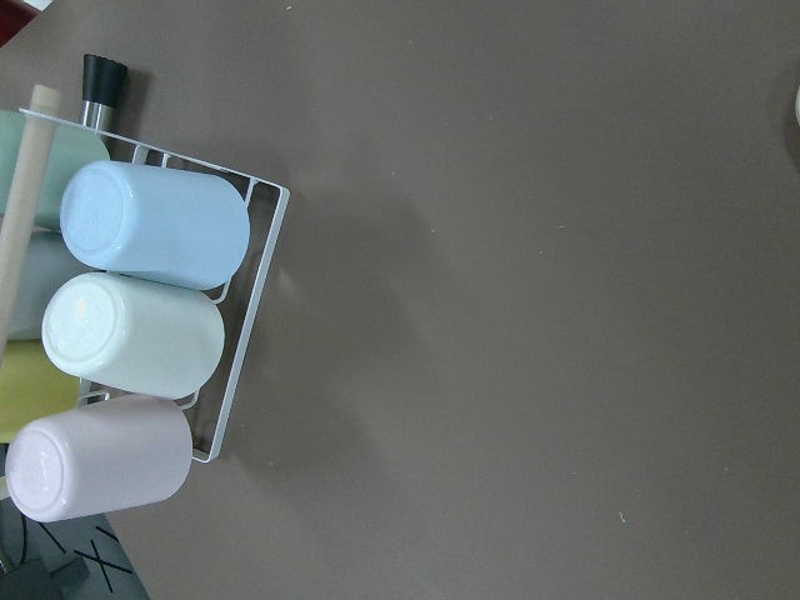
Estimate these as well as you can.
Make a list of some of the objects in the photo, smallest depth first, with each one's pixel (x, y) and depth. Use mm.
1. wooden stick: [38, 135]; 293 mm
2. white plastic cup: [133, 335]; 311 mm
3. white plastic cup: [173, 226]; 318 mm
4. white plastic cup: [121, 453]; 336 mm
5. mint green cup: [73, 148]; 356 mm
6. white plastic cup: [49, 264]; 366 mm
7. yellow-green plastic cup: [31, 388]; 371 mm
8. white wire rack: [266, 201]; 446 mm
9. black bottle stopper: [104, 79]; 453 mm

